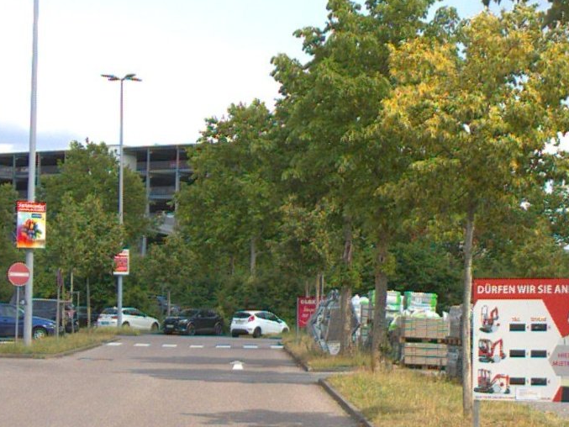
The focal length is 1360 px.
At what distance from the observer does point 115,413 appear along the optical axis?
19.2m

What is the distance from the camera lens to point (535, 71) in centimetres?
1665

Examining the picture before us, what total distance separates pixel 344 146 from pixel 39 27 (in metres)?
16.9

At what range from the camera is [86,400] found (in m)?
21.7

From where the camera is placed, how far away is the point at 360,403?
65.2 ft

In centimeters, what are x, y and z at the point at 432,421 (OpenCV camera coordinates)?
(180, 241, 1643)

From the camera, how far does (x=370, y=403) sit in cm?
1943

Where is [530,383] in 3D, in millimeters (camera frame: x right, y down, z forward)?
(2115, 1396, 11617)

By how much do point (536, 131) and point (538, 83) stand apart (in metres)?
0.55

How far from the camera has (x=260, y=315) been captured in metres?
74.7

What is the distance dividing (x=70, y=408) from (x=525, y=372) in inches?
383

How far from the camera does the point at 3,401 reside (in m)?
21.1

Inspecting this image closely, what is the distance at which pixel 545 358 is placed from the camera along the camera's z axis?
11.6m

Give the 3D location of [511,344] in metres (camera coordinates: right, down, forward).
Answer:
(1.97, 1.08, 11.74)

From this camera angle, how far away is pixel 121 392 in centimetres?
2392
